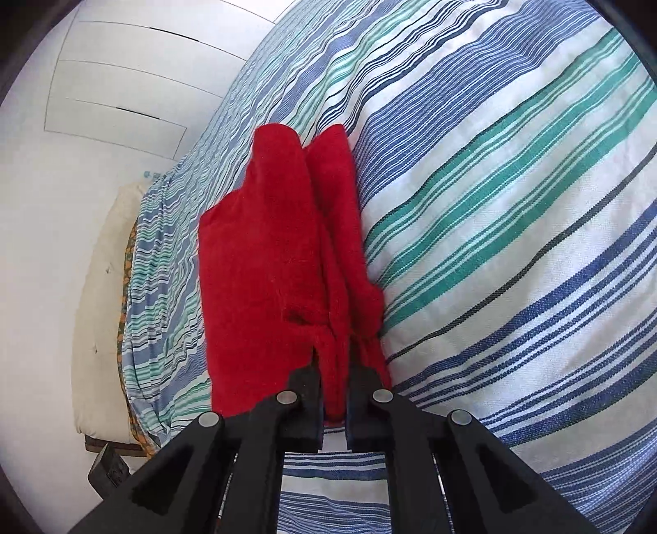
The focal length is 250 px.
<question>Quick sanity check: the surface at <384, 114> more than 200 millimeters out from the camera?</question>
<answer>Nope</answer>
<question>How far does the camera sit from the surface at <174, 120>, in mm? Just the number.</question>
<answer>1588</answer>
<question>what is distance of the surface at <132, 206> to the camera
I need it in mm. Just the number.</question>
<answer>1231</answer>
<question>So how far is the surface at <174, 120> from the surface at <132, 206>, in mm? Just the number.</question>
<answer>1021</answer>
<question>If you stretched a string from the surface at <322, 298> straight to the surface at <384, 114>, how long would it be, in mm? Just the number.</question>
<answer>115</answer>
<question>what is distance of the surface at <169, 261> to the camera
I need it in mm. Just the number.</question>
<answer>876</answer>
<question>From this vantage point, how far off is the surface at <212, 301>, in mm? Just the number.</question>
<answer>192</answer>
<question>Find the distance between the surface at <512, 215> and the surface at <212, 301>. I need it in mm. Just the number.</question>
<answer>208</answer>
